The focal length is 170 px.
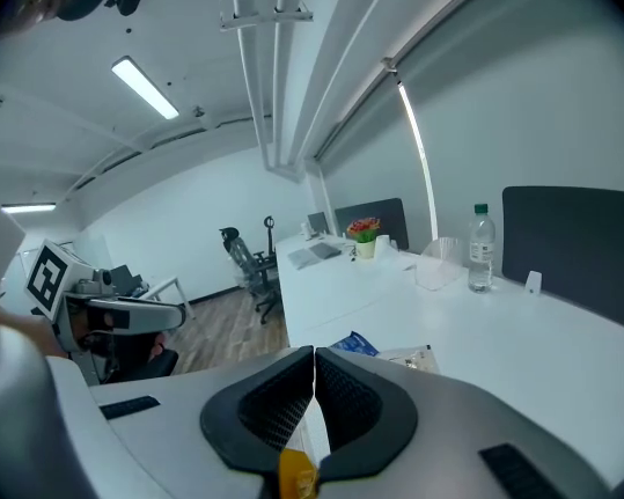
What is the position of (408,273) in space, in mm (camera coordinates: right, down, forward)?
(338, 82, 565)

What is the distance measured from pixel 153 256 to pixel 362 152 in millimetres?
3898

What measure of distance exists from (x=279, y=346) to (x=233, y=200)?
8.642 ft

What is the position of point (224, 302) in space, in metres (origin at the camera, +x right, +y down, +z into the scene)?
(-1.582, 0.936, 2.865)

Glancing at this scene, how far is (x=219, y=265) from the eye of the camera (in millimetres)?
3101

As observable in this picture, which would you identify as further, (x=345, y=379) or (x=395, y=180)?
(x=395, y=180)

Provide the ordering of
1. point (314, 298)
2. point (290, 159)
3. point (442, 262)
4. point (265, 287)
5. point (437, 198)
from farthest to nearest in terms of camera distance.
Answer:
point (290, 159) → point (265, 287) → point (437, 198) → point (314, 298) → point (442, 262)

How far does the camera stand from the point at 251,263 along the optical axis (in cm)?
199.0

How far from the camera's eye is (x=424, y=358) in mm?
243

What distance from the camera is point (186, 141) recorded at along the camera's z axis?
2.684 m

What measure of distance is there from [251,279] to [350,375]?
1960 mm

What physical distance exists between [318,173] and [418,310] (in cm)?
245.2

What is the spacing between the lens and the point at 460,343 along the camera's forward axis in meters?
0.239

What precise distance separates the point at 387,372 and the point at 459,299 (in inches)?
17.33

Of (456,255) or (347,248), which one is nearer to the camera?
(456,255)

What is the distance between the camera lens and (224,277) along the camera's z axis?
3.148 m

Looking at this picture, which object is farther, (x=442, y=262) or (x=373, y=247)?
(x=373, y=247)

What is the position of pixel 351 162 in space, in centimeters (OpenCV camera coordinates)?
(36.9, -82.7, 156.5)

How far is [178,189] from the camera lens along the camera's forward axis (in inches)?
108.52

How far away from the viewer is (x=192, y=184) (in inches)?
110.72

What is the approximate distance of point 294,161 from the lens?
9.727ft

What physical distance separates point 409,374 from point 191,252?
3699 millimetres

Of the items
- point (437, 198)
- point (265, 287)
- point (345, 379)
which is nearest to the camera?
point (345, 379)
